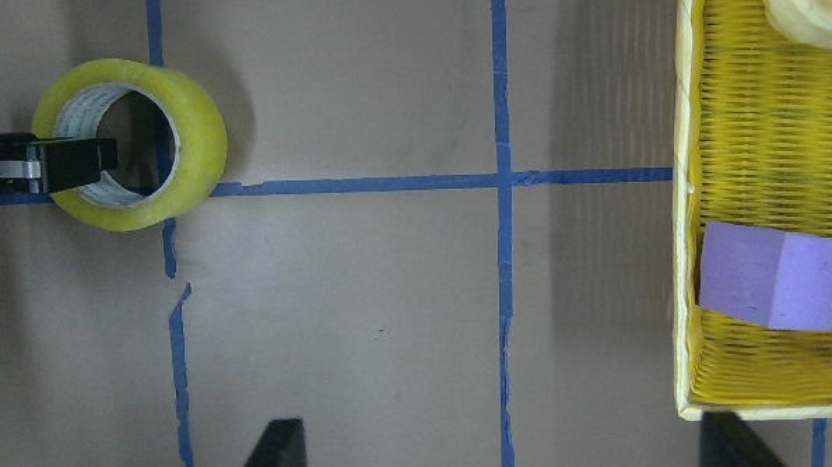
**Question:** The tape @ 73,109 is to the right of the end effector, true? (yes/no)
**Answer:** No.

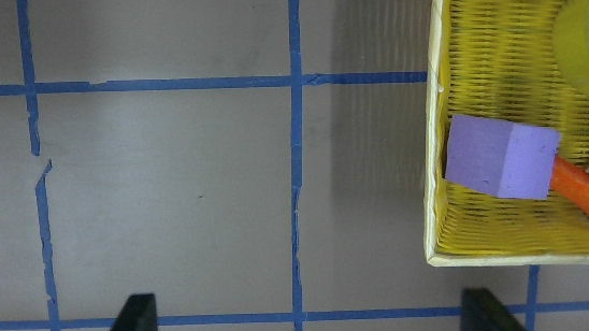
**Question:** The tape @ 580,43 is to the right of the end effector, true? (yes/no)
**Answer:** Yes.

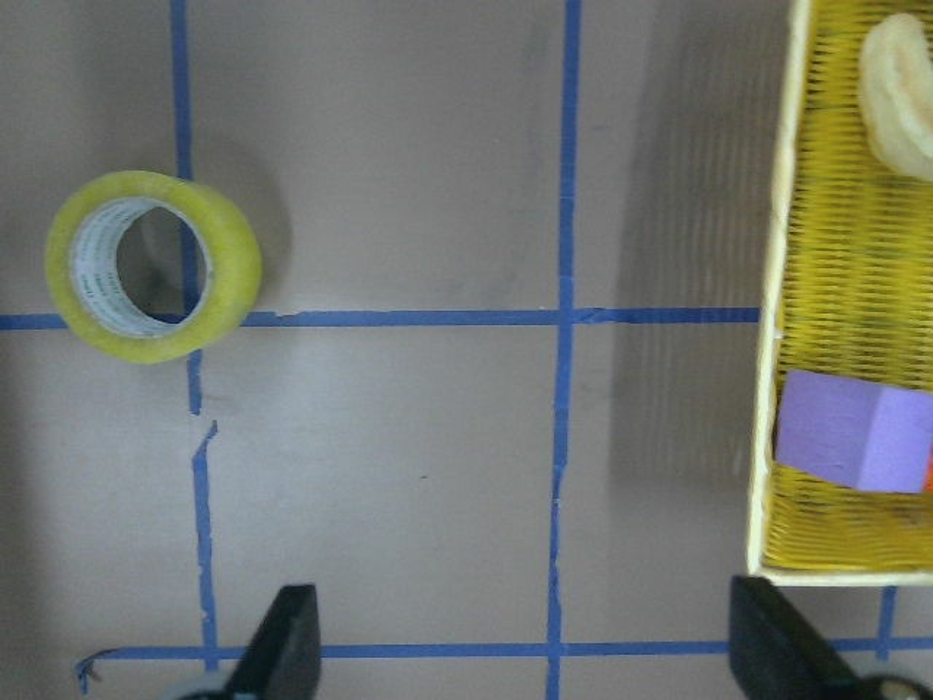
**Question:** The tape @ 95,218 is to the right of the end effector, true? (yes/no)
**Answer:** No.

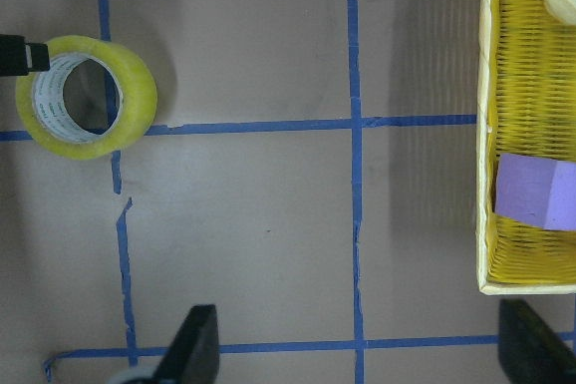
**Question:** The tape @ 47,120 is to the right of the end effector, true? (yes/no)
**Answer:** No.

